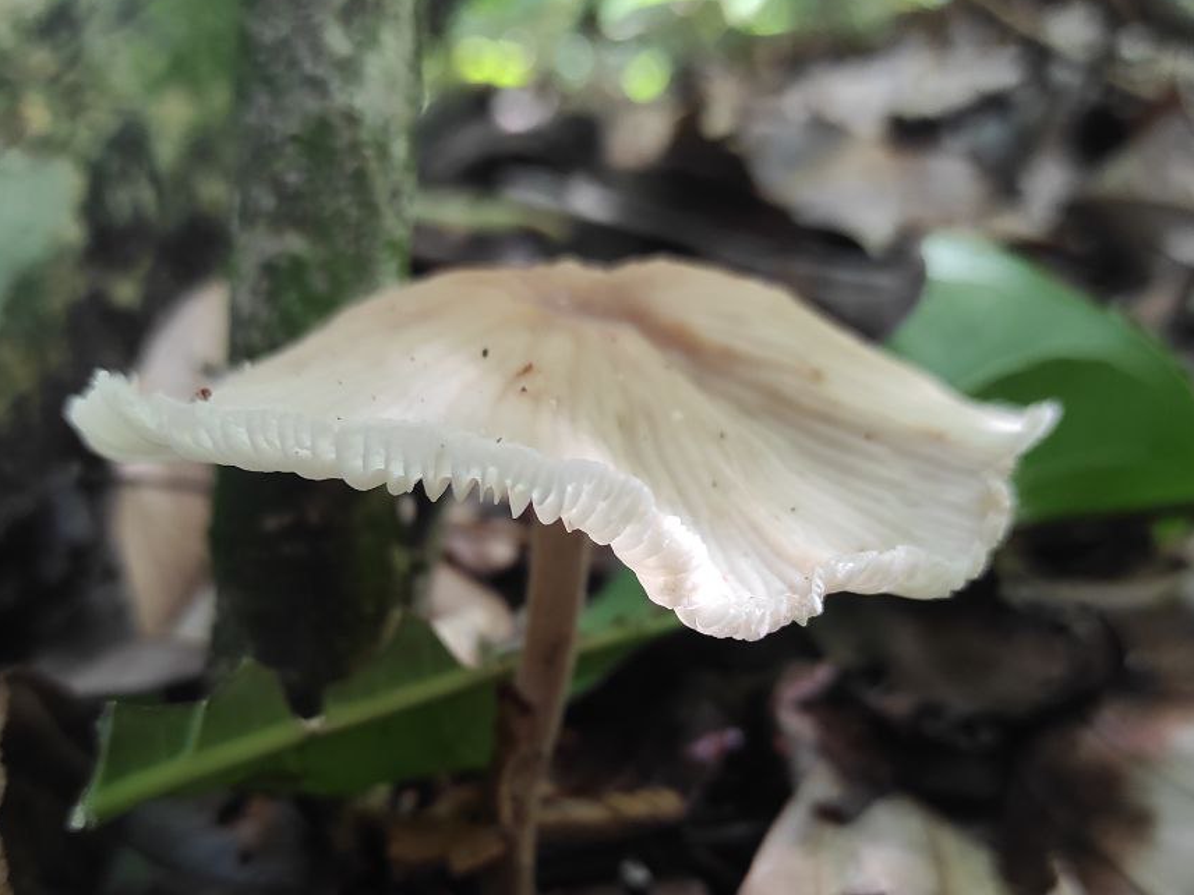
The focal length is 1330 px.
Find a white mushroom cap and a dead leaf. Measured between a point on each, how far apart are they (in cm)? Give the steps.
White mushroom cap: at (631, 431), depth: about 10.2 cm
Dead leaf: at (172, 490), depth: about 15.3 cm
Offset across the image: about 5.0 cm
Depth offset = 15.3 - 10.2 = 5.1 cm
Straight-line distance = sqrt(offset across the image^2 + depth offset^2) = sqrt(5.0^2 + 5.1^2) = 7.1 cm
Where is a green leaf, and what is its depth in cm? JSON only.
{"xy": [346, 728], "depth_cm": 11.4}
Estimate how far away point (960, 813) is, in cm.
12.9
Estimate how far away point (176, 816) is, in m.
0.115
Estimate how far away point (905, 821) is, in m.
0.125
